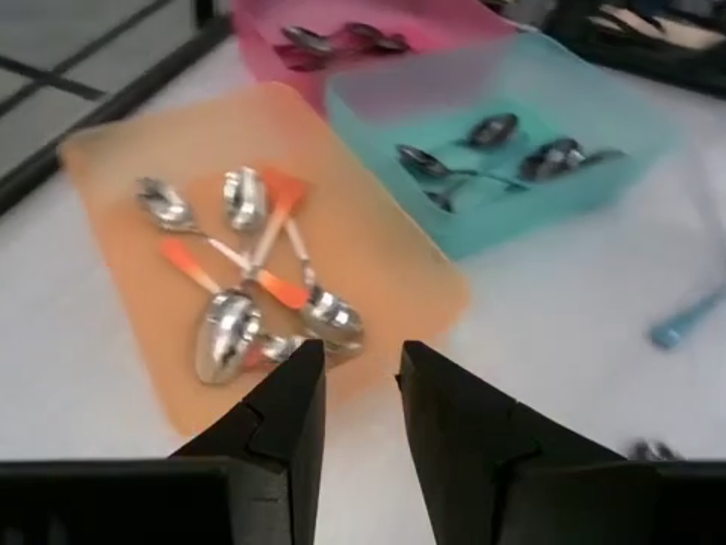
Is the orange tray at x=381, y=265 left or right of the robot hand?
=> right
Quick one: gripper-relative move to the teal tray at x=412, y=100, all three components? Measure in mm. No need to be exact.
=> right: 77 mm, up: 54 mm, forward: 396 mm
State whether the teal handle appears left or right of the gripper.
=> right
the depth at the teal handle? Measure in mm. No need to be exact.
=> 355 mm
